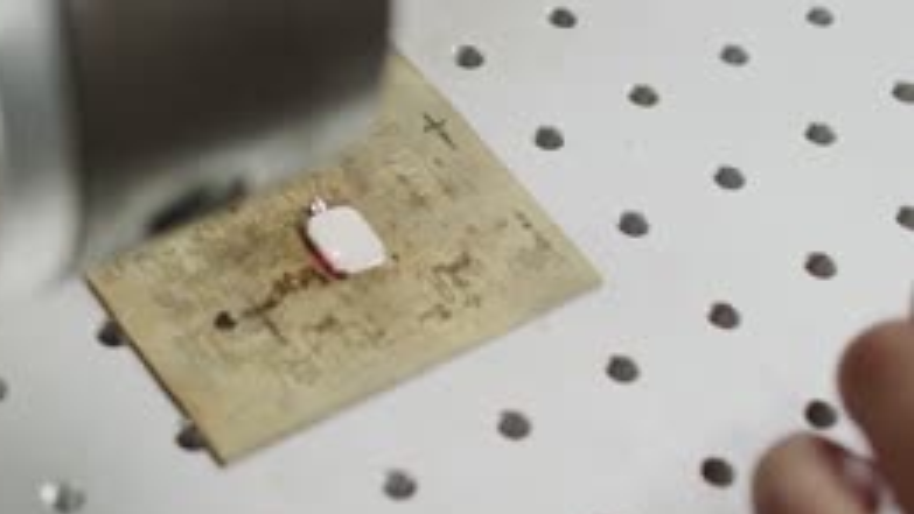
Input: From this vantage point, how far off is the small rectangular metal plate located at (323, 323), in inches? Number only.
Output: 24.0
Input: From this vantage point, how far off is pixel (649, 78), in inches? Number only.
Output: 26.0
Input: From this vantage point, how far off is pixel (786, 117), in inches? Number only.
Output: 25.8
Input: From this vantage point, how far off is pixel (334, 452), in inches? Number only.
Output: 23.4
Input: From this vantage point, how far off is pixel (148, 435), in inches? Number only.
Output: 23.4
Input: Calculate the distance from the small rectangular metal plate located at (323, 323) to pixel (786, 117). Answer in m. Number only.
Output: 0.121
